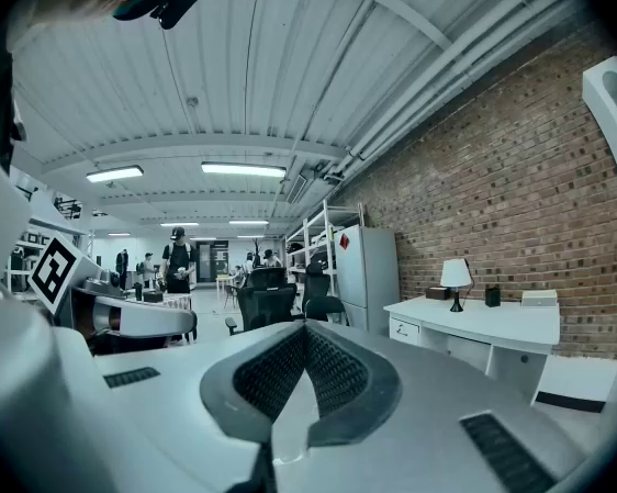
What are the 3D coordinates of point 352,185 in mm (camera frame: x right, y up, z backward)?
(786, 1077, -2749)

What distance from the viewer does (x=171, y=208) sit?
149.76 inches

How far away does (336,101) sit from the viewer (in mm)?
1538

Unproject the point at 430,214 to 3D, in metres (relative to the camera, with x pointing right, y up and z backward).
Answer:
(1.260, 0.316, -1.465)

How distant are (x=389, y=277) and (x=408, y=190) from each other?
1.028 metres

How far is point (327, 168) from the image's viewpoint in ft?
8.709

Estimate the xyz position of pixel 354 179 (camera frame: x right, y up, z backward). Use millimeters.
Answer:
(801, 1166, -2710)

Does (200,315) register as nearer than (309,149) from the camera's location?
No

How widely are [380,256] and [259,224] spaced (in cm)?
377.9

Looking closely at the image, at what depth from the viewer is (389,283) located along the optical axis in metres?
1.757

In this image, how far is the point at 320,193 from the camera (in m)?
3.453

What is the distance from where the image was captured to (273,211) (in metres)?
4.483

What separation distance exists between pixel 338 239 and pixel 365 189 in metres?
1.071

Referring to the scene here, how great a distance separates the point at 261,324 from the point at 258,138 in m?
2.262

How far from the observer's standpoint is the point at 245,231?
4668 mm

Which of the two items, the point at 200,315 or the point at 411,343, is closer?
the point at 411,343

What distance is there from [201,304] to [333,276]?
4087mm

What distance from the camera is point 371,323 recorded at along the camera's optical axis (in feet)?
5.323

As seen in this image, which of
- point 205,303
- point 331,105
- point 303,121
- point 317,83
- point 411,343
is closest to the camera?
point 411,343

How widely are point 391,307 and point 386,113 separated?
1.878 metres

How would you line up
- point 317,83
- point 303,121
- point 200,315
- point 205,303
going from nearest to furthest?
point 317,83
point 303,121
point 200,315
point 205,303

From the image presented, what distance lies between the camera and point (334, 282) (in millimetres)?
2173

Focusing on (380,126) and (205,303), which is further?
(205,303)
